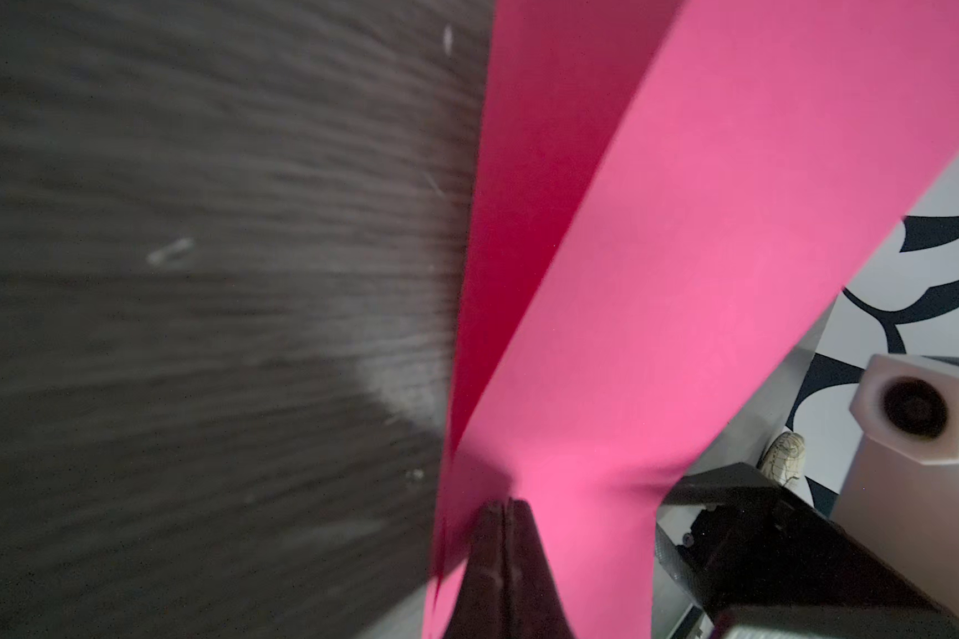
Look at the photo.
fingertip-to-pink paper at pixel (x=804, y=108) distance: 10.2 centimeters.
